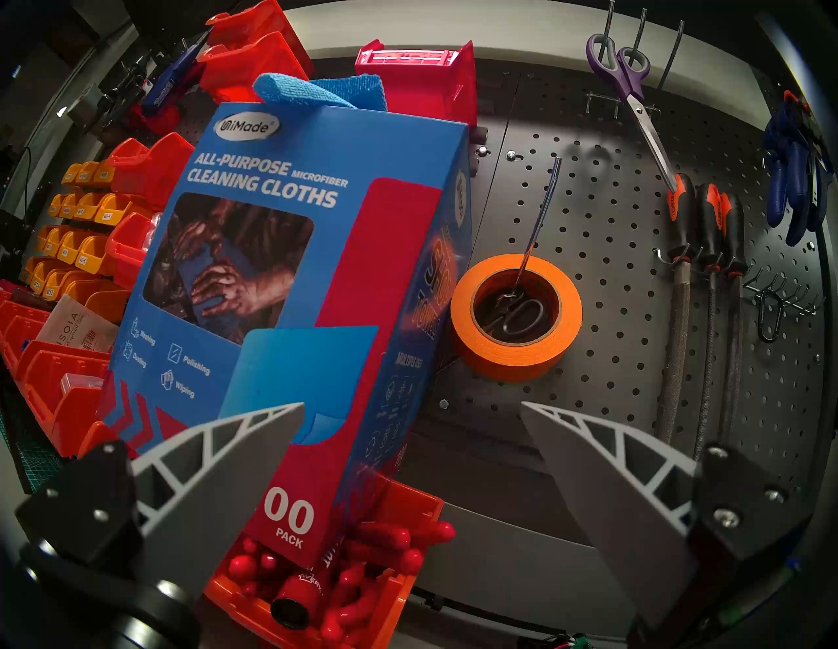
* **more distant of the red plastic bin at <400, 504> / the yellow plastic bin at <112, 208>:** the yellow plastic bin
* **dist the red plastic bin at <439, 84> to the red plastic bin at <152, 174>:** 30.7 centimetres
